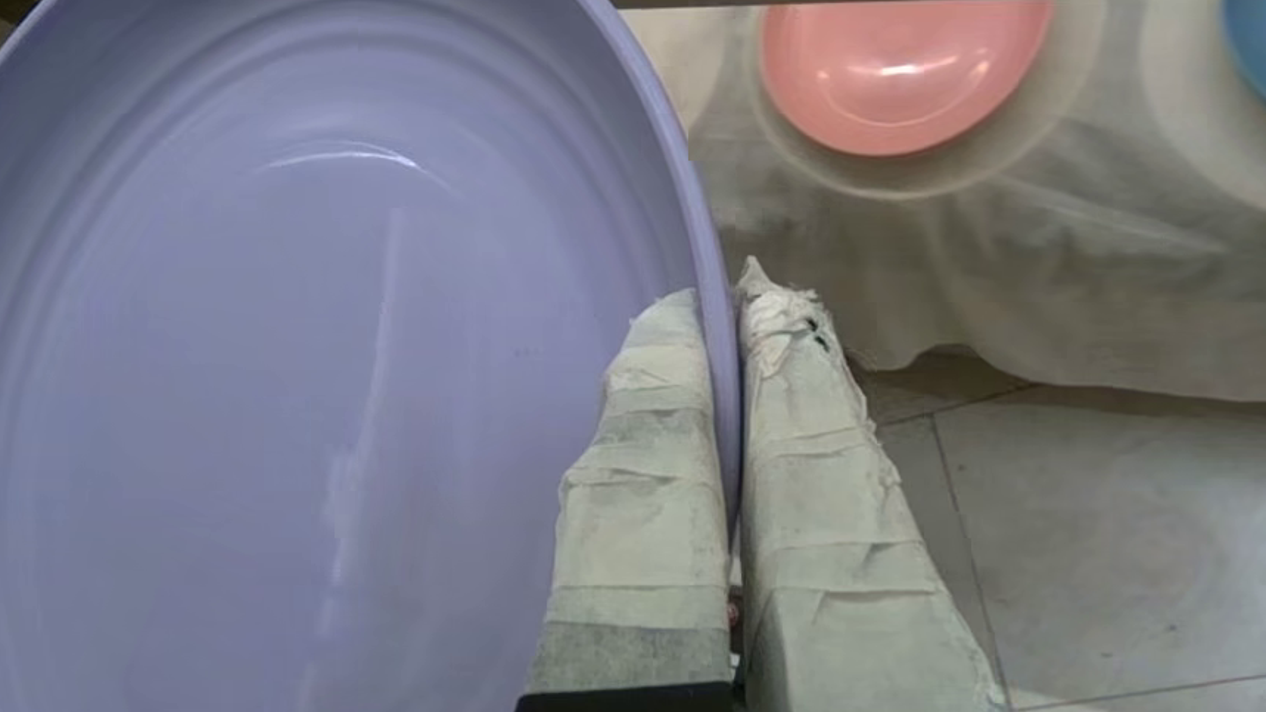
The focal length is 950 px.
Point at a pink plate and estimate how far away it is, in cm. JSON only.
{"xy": [886, 75], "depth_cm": 67.1}
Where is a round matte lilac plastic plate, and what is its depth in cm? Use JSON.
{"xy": [304, 218], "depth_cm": 18.2}
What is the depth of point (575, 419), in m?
0.156
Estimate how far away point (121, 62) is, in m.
0.191
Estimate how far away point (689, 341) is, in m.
0.119
